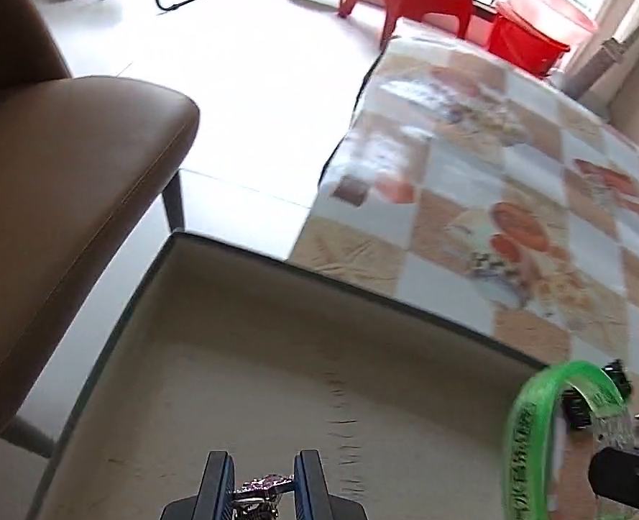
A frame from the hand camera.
Is it the case that pixel 293,16 lies farther from the camera than the open grey cardboard box near 230,377? Answer yes or no.
Yes
How far apart, point to point, are the small silver charm near 257,510 and pixel 578,252? Reply in plain English.
Straight line: 32.1 centimetres.
Is it pixel 31,116 or the small silver charm near 257,510 that's closer to the camera? Reply in plain English.
The small silver charm near 257,510 sits closer.
If I'm looking through this camera, how far away is pixel 578,252? Reply in plain English.
It's about 31.9 centimetres away.
